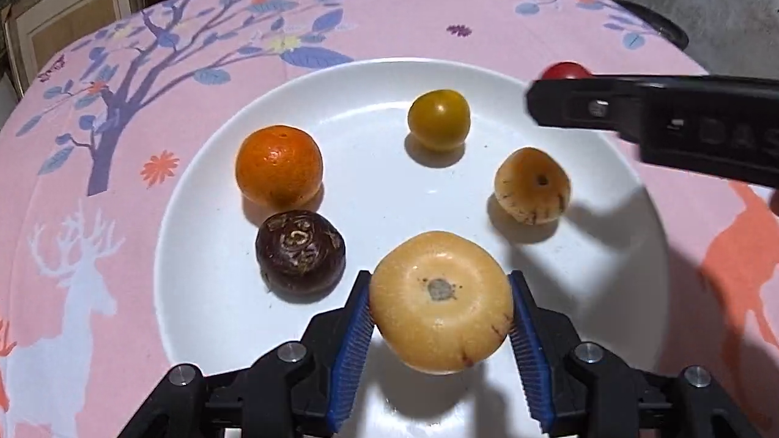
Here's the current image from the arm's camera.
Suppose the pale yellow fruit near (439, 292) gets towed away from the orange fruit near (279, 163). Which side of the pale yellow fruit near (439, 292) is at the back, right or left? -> left
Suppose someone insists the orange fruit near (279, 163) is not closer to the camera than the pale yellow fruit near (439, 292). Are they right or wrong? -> right
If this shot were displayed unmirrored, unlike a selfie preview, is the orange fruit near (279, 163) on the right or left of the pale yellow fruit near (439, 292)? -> left
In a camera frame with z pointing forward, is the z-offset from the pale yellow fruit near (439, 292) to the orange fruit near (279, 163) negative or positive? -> positive
